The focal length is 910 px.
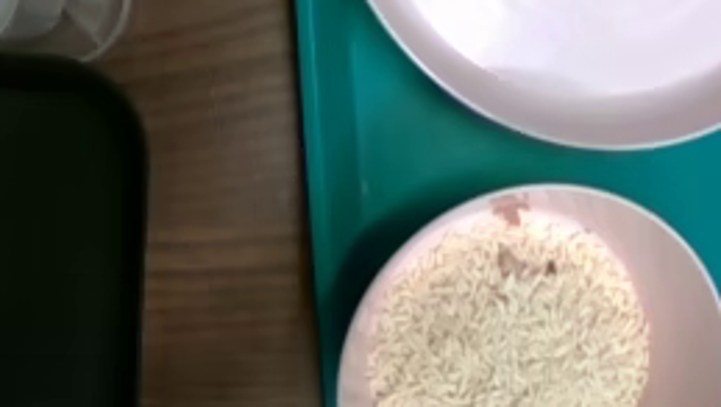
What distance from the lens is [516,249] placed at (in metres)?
0.293

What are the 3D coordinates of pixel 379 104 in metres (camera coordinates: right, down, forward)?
(0.007, -0.032, 0.295)

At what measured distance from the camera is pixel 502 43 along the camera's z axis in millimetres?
292

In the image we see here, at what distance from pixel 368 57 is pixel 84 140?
0.296 ft

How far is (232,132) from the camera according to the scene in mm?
293

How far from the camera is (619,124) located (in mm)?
294

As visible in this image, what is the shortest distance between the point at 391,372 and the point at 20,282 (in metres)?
0.116

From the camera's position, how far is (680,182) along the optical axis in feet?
1.012

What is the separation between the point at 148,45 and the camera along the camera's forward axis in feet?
0.944

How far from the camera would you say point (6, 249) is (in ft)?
0.943

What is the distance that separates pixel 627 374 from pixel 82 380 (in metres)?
0.175

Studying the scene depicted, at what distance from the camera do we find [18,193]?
285 millimetres

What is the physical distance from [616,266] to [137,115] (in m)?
0.161

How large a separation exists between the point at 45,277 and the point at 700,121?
8.44 inches

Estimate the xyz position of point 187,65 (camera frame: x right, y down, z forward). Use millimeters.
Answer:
(-52, -43, 290)

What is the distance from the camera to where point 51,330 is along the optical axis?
0.292 m

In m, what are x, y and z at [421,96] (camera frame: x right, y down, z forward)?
(0.021, -0.035, 0.296)

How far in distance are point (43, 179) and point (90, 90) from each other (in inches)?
1.19
